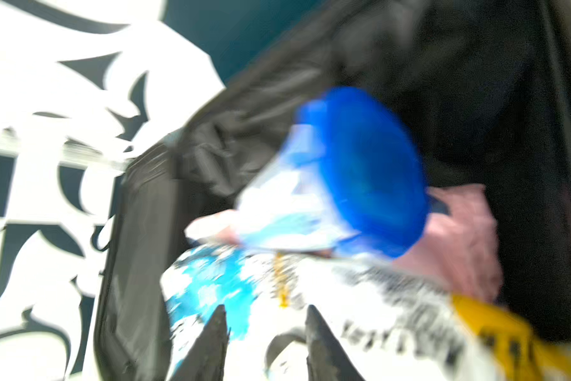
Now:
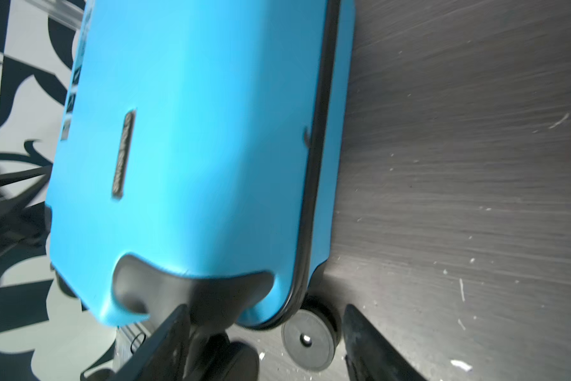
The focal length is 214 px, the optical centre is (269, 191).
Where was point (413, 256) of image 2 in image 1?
out of view
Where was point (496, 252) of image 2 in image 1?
out of view
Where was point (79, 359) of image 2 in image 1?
out of view
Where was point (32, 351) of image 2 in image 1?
out of view
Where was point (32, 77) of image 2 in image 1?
[33, 232]
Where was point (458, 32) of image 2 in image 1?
out of view
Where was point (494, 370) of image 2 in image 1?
out of view
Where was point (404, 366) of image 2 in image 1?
on the gripper
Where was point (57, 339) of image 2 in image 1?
out of view
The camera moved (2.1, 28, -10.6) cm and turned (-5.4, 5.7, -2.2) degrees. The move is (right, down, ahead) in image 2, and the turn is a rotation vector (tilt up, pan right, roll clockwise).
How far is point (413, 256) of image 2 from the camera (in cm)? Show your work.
Match in image 1: out of view, so can't triangulate
Estimated depth ≈ 20.4 cm
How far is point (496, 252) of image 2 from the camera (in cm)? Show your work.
Match in image 1: out of view, so can't triangulate
Estimated depth ≈ 16.9 cm
